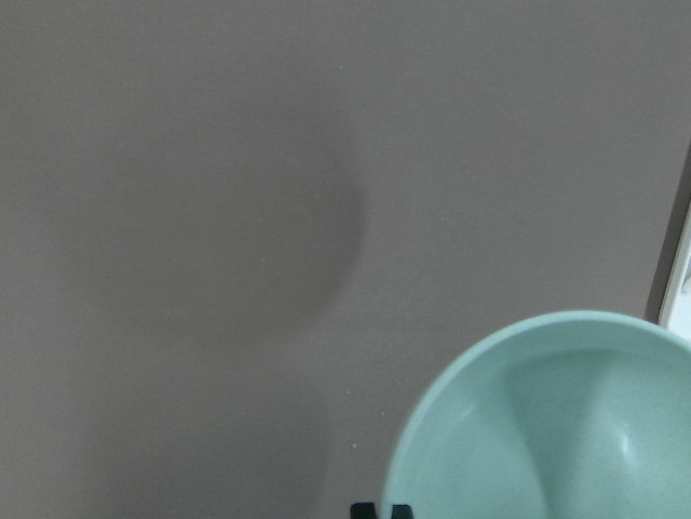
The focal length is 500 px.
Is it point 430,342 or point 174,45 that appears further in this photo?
point 430,342

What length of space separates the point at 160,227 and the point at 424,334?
159 millimetres

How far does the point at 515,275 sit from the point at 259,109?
0.183m

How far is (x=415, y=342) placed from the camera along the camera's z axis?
0.296 meters

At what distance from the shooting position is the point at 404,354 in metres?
0.295

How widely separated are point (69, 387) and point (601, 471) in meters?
0.228

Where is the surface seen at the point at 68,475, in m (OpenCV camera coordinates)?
(-0.133, 0.102, 0.239)

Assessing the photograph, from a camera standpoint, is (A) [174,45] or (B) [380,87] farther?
(B) [380,87]

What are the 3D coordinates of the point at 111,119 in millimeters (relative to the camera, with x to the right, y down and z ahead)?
(-99, -60, 211)

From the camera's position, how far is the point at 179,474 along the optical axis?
260 mm

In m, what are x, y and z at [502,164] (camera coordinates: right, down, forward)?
(0.090, -0.056, 0.289)

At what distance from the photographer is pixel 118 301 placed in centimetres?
23.0

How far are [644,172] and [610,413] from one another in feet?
0.687

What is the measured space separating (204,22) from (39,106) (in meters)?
0.076

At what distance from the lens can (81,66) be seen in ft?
0.667

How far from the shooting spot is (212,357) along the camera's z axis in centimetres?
25.2

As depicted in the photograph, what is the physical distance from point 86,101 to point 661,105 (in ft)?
1.096

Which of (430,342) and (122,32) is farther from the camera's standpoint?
(430,342)

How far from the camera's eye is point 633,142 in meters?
0.322

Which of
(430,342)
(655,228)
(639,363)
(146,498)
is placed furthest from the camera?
(655,228)

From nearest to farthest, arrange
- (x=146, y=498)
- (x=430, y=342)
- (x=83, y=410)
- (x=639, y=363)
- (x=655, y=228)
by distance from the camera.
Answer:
(x=639, y=363)
(x=83, y=410)
(x=146, y=498)
(x=430, y=342)
(x=655, y=228)

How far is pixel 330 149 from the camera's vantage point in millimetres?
250

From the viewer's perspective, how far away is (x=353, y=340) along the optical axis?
11.04 inches
